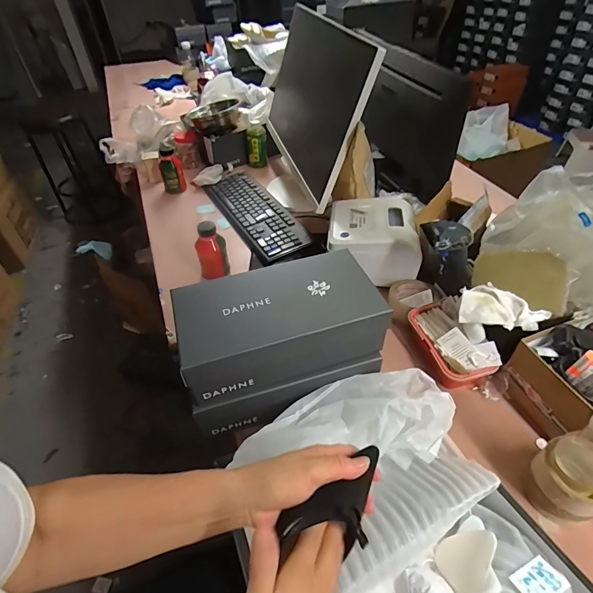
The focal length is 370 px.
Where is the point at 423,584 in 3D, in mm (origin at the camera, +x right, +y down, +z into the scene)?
(142, 324, 421)

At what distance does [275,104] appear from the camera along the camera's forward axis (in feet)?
4.031

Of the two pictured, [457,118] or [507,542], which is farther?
[457,118]

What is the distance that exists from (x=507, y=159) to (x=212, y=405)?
1.867 metres

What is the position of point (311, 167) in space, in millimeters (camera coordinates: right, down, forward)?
(47, -405, 1180)

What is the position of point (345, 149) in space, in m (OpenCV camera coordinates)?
(0.102, -0.305, 0.776)

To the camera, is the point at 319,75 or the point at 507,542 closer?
the point at 507,542

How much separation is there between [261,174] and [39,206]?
1.618m

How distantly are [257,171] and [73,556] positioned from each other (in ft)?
3.671

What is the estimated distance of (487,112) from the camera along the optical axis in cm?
200.3

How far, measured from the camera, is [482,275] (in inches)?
27.16

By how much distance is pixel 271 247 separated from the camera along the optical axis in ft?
3.015

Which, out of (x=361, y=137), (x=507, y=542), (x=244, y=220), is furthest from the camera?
(x=244, y=220)

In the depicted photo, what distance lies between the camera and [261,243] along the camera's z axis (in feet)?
3.058

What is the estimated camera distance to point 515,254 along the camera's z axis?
66.2cm

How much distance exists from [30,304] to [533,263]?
1957 mm

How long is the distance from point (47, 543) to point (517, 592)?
0.461 metres

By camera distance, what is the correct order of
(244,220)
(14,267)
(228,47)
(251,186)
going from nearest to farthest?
(244,220) → (251,186) → (228,47) → (14,267)

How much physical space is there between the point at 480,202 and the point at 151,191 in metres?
0.914

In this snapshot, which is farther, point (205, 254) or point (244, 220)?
point (244, 220)

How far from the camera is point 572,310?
63.3cm

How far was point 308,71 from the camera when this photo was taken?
1.124 m

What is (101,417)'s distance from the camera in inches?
53.19
